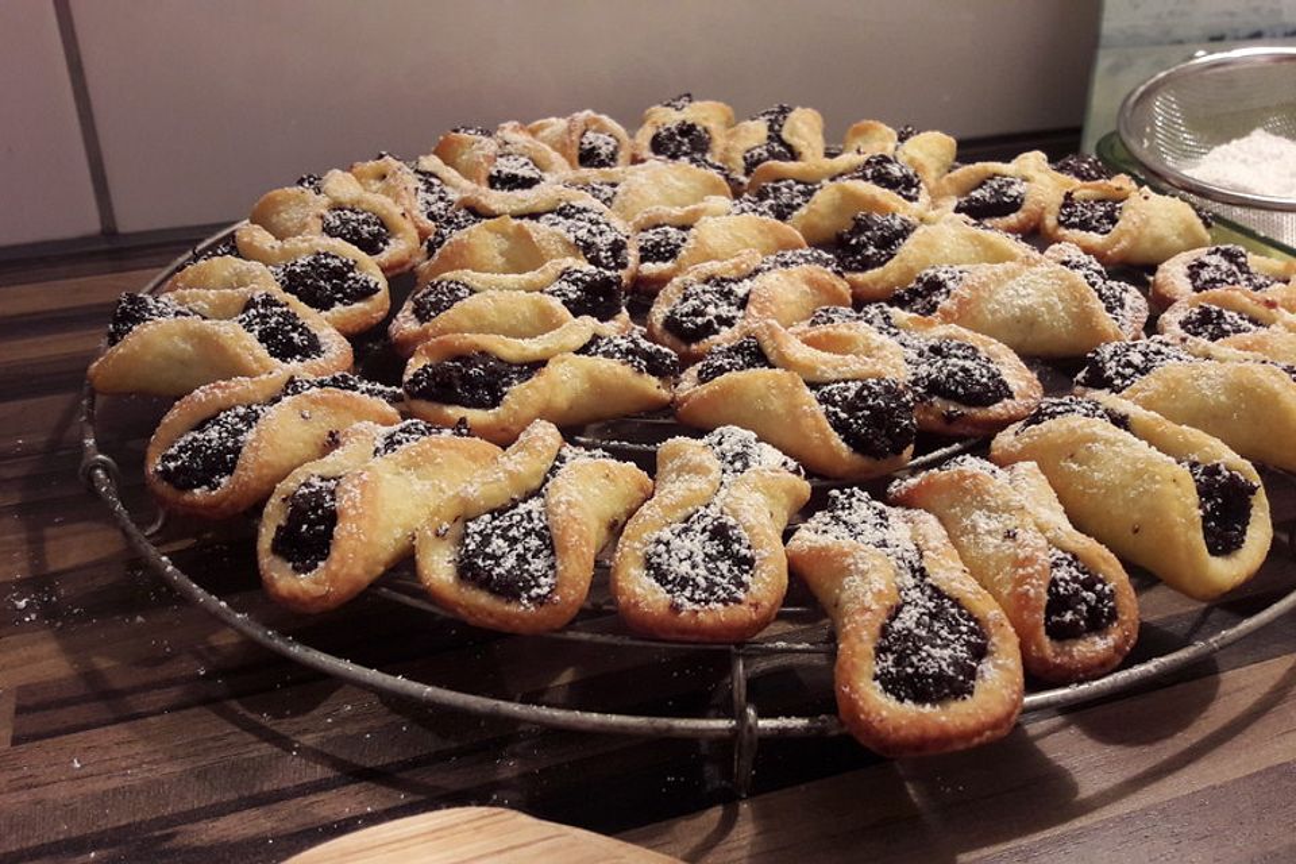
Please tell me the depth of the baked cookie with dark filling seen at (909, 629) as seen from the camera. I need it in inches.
Roughly 13.3 in.

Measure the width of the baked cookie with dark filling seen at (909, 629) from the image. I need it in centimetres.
Roughly 3.3 cm.

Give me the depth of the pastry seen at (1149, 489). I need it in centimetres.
Roughly 37.3 cm.

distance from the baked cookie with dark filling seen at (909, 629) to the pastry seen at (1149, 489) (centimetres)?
Roughly 7.2 cm.

